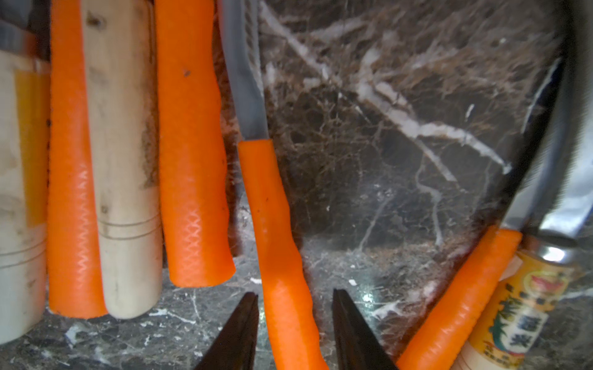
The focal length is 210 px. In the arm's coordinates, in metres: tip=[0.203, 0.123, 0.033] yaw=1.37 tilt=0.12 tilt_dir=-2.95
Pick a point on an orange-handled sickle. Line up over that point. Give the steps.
Orange-handled sickle: pixel (293, 332)
Going straight down, the gripper lands at: (298, 281)
Error right in the picture: about -0.002 m
Error up in the picture: about -0.028 m
Picture right, in the arm's axes = (cos(yaw), sin(yaw)) = (cos(1.37), sin(1.37)) = (0.199, 0.980)
Picture up, in the arm's axes = (-sin(yaw), cos(yaw)) = (-0.980, 0.199)
Move = error right * picture right + error up * picture up = -0.002 * (0.199, 0.980) + (-0.028) * (-0.980, 0.199) = (0.027, -0.008) m
Goal = tip + move = (0.203, 0.123) + (0.027, -0.008) = (0.230, 0.115) m
Distance to move = sqrt(0.027^2 + (-0.008)^2) = 0.028 m
Lined up before moving (within 0.02 m)? 0.028 >= 0.02, so no
